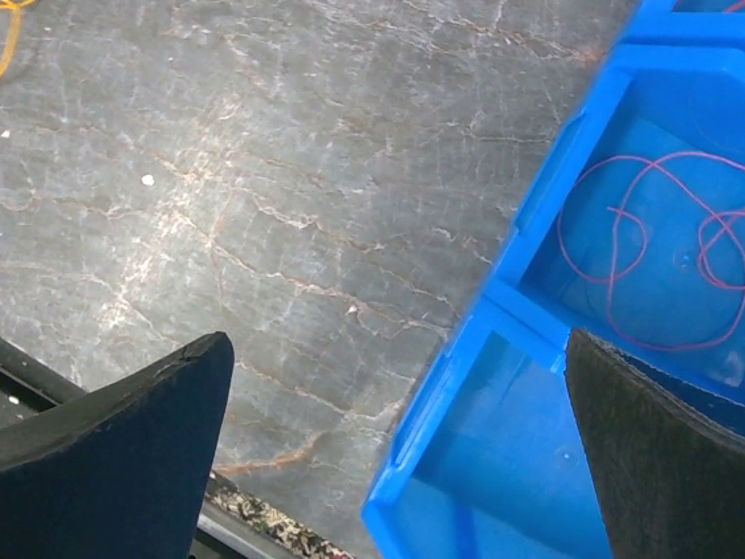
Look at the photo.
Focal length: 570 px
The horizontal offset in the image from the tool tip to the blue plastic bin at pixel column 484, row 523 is six centimetres right.
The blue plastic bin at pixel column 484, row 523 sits thirty-eight centimetres from the camera.
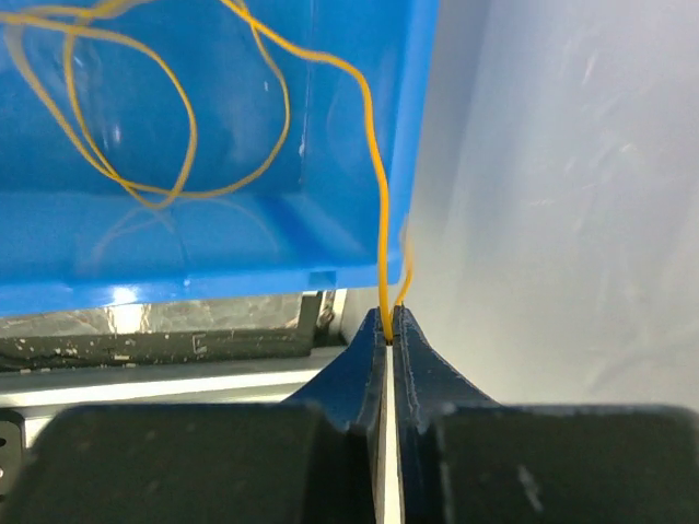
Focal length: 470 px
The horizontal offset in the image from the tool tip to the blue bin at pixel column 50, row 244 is thirteen centimetres left.
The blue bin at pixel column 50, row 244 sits eighteen centimetres from the camera.
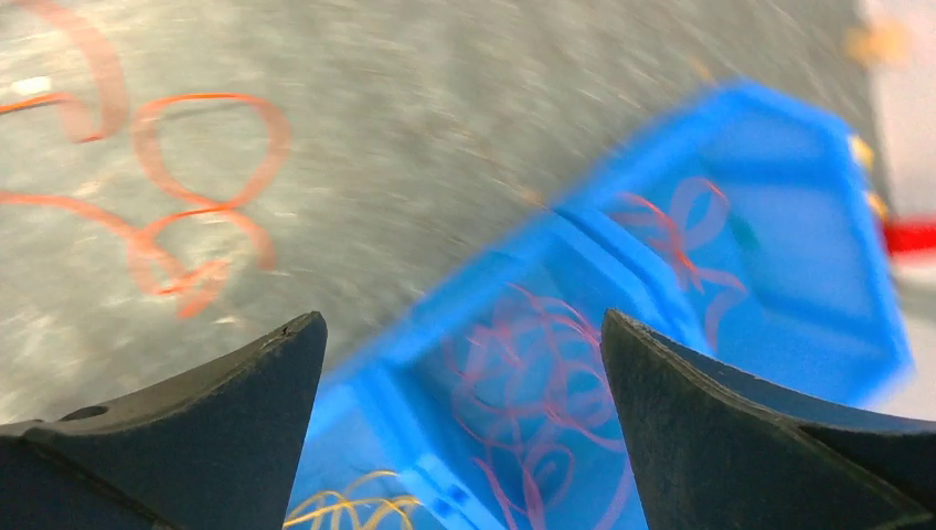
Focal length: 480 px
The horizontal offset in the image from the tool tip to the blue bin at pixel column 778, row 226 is twenty-four centimetres right.
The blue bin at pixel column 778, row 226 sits thirty-six centimetres from the camera.
